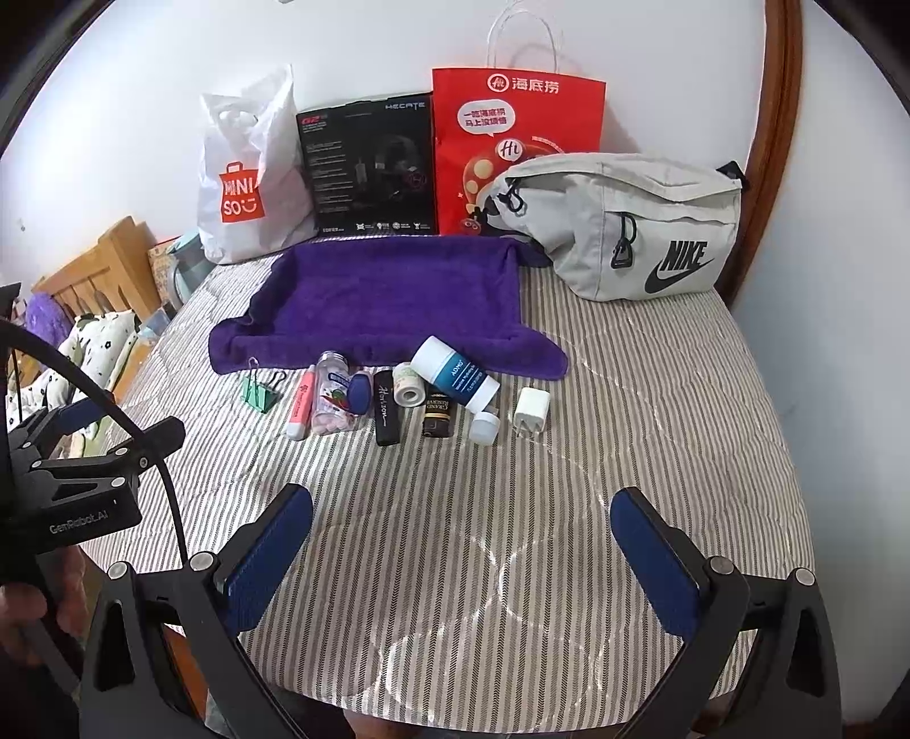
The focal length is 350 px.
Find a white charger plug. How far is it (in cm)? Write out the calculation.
Position in the image: (532, 411)
Edges: (526, 428), (537, 388)
Apparent size = √((537 − 526)² + (428 − 388)²) = 41 px
Physical size ≈ 3.6 cm
Distance = focal length × physical size ÷ apparent size = 350 × 3.6 ÷ 41 = 30.7 cm
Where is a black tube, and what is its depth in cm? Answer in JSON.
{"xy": [385, 415], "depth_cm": 30.9}
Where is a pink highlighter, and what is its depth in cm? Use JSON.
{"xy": [302, 410], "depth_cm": 31.3}
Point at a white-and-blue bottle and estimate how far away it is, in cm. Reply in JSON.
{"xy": [455, 378], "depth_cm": 29.6}
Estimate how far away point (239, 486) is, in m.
0.27
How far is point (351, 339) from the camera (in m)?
0.33
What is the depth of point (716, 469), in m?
0.27
